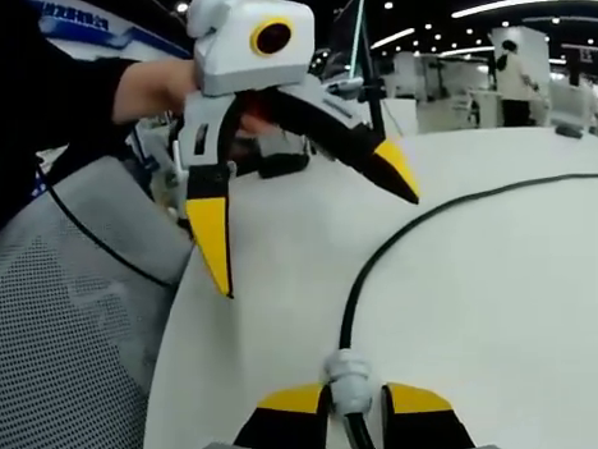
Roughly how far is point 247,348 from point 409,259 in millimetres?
134

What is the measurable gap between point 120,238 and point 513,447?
335mm

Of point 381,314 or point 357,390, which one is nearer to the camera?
point 357,390

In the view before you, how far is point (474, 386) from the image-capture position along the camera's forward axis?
0.090m

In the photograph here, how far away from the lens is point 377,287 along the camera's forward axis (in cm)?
17.5

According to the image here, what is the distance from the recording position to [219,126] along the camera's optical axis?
0.162 meters

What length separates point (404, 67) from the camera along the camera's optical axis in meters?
4.723

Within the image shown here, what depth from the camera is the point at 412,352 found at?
0.121 meters

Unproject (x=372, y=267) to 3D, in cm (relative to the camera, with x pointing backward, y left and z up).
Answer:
(-19.5, -5.5, -3.2)

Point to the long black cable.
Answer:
(359, 274)

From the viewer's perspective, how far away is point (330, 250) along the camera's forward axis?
9.09 inches

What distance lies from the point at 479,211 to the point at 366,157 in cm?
14.1

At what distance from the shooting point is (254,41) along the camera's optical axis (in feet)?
0.441

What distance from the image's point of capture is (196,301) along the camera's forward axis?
21.6 cm

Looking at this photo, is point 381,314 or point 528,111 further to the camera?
point 528,111

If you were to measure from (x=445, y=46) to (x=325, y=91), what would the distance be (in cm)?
614.8

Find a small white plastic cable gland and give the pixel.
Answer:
(349,378)

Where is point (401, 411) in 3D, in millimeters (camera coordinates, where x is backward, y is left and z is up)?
(-72, -33, -64)

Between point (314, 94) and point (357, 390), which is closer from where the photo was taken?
point (357, 390)
